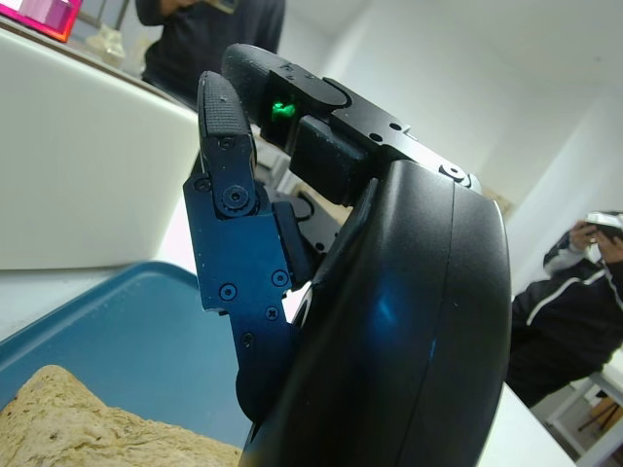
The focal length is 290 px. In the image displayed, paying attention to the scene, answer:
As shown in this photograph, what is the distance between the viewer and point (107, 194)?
0.242 m

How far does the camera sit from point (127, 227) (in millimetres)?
269

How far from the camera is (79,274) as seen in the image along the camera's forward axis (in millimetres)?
255

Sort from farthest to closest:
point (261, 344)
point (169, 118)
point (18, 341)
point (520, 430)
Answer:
point (520, 430), point (169, 118), point (18, 341), point (261, 344)

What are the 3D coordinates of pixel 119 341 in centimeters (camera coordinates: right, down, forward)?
(-13.7, 8.3, 21.7)

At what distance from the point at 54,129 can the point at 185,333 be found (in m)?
0.181

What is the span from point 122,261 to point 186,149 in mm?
126

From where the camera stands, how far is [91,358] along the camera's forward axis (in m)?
0.196

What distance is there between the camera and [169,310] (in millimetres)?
267

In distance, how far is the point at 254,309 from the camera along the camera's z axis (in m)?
0.075

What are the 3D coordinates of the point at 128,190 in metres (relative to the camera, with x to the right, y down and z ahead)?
(-0.150, -0.034, 0.251)

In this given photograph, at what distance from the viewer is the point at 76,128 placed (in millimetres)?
205

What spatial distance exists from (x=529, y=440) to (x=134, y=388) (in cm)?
50.5

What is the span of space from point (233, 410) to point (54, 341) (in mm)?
131

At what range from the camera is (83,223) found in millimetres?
241

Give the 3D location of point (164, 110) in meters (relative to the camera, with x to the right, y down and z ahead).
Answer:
(-0.113, -0.097, 0.237)

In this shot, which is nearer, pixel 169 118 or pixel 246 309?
pixel 246 309

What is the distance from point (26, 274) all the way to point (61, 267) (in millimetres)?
23

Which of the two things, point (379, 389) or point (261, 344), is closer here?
point (379, 389)

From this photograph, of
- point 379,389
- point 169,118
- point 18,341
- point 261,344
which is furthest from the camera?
point 169,118

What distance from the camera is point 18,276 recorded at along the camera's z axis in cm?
22.3

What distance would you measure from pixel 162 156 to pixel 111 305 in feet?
0.435
